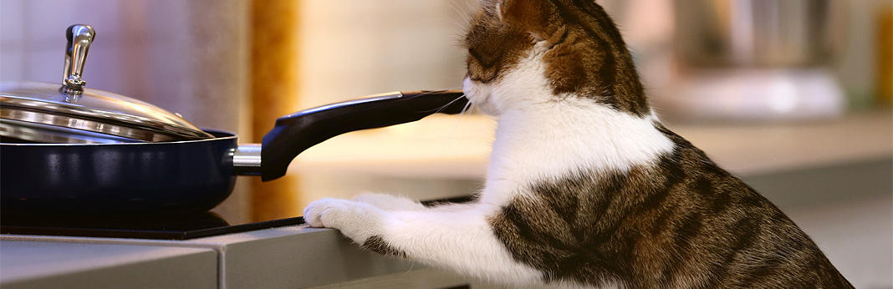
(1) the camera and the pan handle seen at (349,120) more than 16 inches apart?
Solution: Yes.
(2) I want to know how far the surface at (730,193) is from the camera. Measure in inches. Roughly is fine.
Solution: Approximately 35 inches.
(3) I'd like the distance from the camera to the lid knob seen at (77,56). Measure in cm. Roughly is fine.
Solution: Approximately 84 centimetres.
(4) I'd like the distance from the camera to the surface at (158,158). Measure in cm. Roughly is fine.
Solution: Approximately 79 centimetres.
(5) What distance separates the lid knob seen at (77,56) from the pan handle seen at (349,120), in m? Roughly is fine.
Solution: Approximately 0.22 metres.
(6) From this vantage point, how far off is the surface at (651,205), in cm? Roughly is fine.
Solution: Approximately 84 centimetres.
